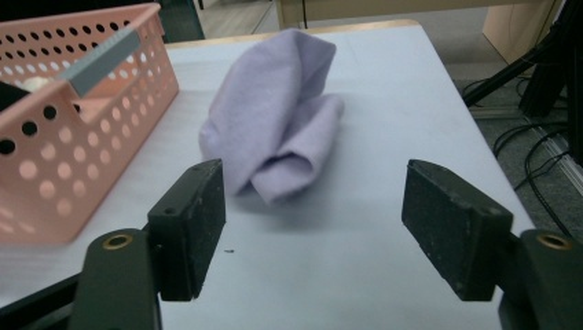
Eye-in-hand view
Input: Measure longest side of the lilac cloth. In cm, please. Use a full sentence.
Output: Based on the photo, the length of the lilac cloth is estimated at 12.8 centimeters.
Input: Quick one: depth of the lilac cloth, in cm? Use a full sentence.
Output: From the viewpoint of this photo, the lilac cloth is 17.6 centimeters away.
